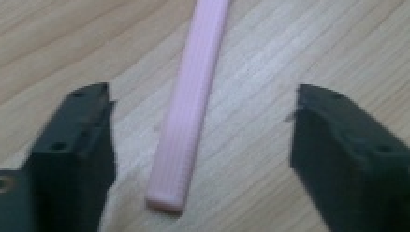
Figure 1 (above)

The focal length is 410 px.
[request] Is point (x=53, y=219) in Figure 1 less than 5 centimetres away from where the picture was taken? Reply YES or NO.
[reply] NO.
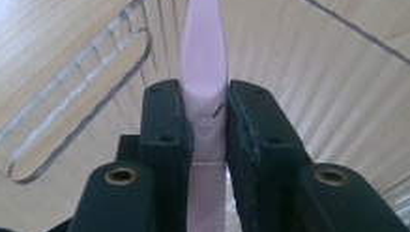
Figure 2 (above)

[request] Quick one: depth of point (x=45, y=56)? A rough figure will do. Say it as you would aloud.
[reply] Twenty-four centimetres.
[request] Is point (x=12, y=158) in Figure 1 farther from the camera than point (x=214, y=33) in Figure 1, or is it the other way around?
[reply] Point (x=214, y=33) in Figure 1.
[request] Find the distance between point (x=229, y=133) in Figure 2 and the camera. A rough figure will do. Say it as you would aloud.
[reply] Ten centimetres.
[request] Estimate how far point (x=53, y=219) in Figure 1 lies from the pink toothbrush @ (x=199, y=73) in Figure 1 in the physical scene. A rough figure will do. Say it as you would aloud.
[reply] Eight centimetres.
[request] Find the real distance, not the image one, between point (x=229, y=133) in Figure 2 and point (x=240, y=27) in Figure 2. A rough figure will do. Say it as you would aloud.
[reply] Fifteen centimetres.
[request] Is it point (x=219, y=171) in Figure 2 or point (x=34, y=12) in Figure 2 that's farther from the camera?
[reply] Point (x=34, y=12) in Figure 2.
